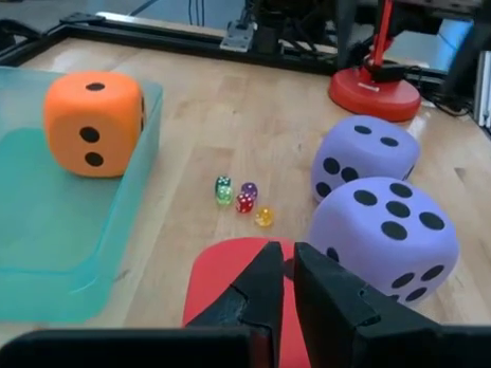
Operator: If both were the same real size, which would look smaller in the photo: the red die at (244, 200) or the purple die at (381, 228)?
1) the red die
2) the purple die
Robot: 1
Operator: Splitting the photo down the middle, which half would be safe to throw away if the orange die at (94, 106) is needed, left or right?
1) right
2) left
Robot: 1
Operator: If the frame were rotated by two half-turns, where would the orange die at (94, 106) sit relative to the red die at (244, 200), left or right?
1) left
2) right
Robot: 1
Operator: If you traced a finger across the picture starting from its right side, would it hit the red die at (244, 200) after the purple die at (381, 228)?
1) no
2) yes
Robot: 2
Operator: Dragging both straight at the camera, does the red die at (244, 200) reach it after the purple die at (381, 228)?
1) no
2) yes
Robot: 2
